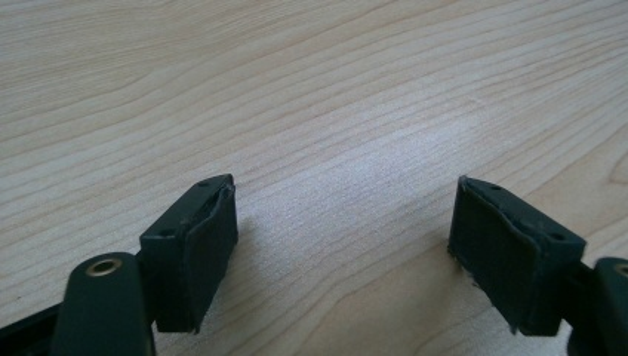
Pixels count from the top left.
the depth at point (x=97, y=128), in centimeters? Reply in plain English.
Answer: Along the camera's viewing axis, point (x=97, y=128) is 12.9 cm out.
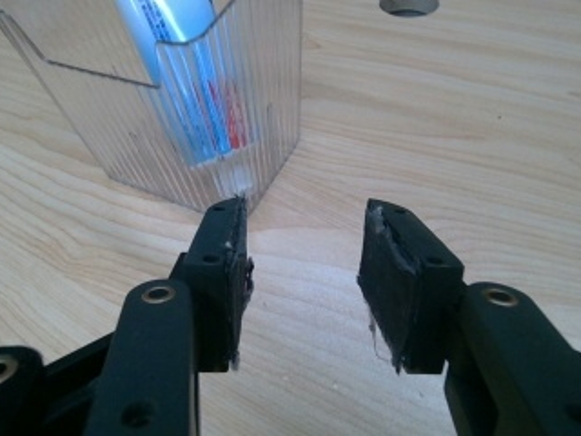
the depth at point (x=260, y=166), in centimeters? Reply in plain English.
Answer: Along the camera's viewing axis, point (x=260, y=166) is 20.2 cm out.
